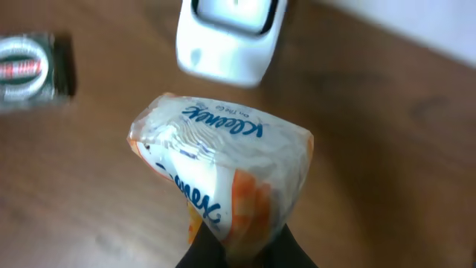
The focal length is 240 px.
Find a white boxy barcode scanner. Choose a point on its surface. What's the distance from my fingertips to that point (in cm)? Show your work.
Where the fingertips would meet: at (235, 221), depth ≈ 9.5 cm
White boxy barcode scanner: at (228, 29), depth ≈ 20.5 cm
Forward = object depth - fingertip depth = 20.5 - 9.5 = 11.0 cm
Right of the fingertips ≈ -0.6 cm
Down from the fingertips ≈ -12.3 cm
Total distance = √(forward² + right² + down²) = √(11.0² + (-0.6)² + (-12.3)²) = 16.5 cm
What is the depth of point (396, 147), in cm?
29.3
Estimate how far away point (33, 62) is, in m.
0.230
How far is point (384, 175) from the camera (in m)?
0.286
